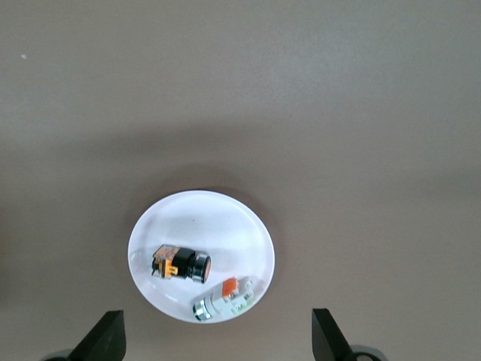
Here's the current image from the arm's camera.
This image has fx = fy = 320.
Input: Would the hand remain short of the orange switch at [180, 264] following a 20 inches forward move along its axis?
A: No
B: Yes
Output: A
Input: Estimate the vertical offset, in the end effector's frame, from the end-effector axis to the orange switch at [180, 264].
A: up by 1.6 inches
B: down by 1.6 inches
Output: B
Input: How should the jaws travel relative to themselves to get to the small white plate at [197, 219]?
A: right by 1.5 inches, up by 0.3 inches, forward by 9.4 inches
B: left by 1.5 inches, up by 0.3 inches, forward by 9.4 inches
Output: B
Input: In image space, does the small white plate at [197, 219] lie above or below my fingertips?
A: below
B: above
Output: B
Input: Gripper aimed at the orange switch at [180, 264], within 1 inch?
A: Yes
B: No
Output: B
